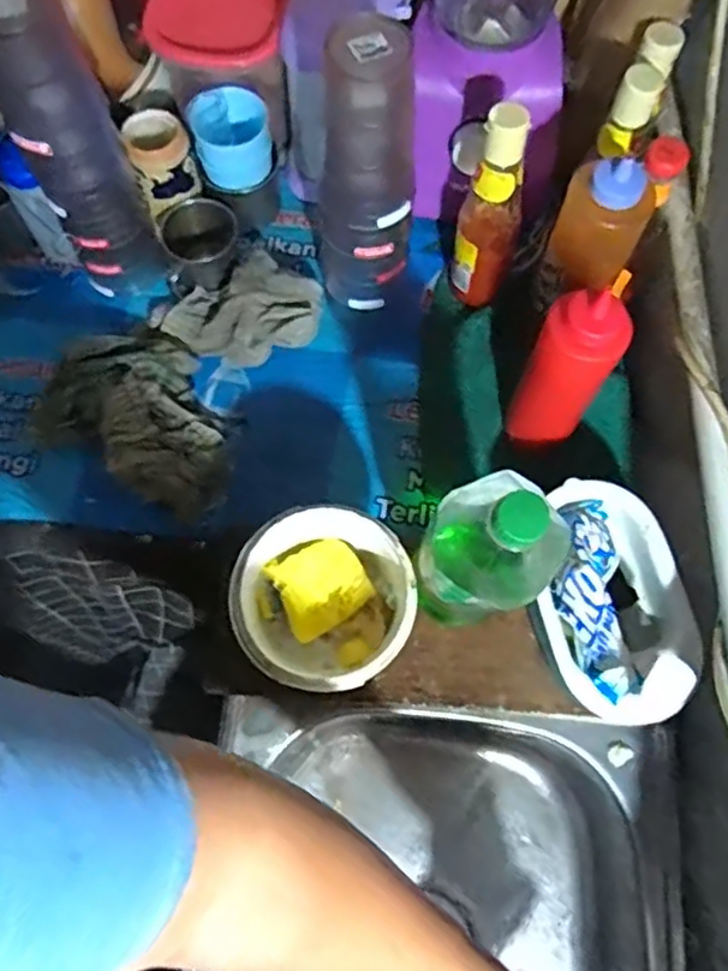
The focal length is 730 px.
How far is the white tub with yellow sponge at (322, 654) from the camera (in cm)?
59.3
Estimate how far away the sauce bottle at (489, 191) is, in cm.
66.6
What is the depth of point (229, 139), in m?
0.702
